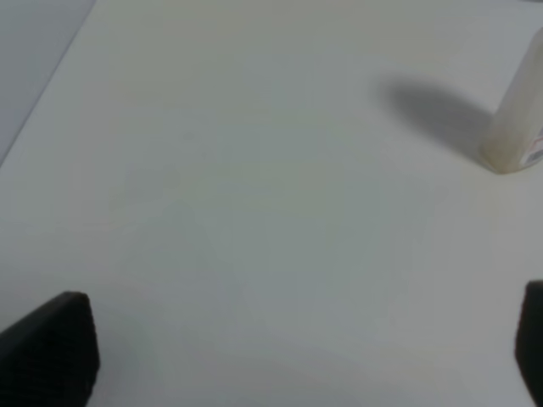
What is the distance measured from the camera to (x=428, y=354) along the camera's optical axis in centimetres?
34.7

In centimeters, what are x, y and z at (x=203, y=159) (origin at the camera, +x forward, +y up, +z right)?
(46.4, 3.7, -6.1)

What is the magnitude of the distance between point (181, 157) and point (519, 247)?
291 millimetres

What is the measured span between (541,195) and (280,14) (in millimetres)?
358

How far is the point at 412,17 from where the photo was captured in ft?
2.042

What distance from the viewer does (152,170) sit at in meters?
0.455

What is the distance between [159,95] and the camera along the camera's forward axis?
52.3 centimetres

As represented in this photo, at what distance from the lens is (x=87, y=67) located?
0.552 metres

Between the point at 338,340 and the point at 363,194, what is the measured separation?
0.137 metres

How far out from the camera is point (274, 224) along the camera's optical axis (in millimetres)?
417

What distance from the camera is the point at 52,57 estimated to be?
1.801 ft

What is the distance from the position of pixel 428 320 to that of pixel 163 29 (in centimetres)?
43.6

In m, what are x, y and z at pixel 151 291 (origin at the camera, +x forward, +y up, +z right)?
(0.376, -0.066, -0.086)

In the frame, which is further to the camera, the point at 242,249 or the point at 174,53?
the point at 174,53

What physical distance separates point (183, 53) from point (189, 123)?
0.376 ft

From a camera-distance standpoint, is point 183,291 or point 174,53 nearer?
point 183,291

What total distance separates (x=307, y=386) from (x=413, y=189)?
197mm

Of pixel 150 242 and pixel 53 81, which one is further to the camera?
pixel 53 81

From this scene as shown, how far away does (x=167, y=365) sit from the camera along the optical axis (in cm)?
34.0

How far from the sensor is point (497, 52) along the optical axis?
578 millimetres

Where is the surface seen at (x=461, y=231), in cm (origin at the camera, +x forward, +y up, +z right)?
(41.5, -2.4, 15.2)
